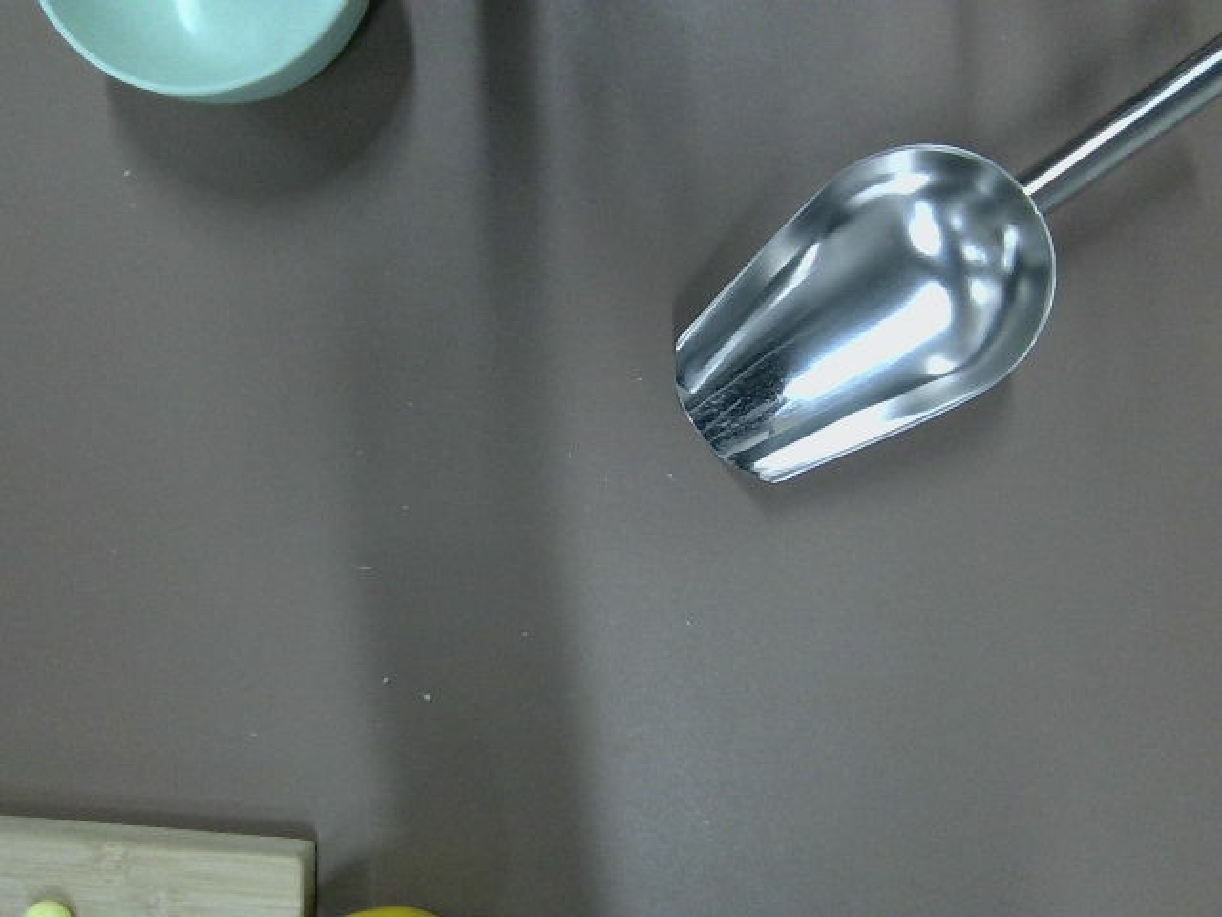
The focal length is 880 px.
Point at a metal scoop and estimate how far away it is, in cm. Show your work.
Location: (902, 295)
Edges: (916, 145), (1017, 362)
Apparent span = √((1017 − 916)² + (362 − 145)²) = 239 px
Actual span ≈ 8.7 cm
Distance = focal length × actual span ÷ apparent span = 880 × 8.7 ÷ 239 = 32.0 cm
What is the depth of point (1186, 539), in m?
0.36
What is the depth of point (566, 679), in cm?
38.0
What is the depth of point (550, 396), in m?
0.38
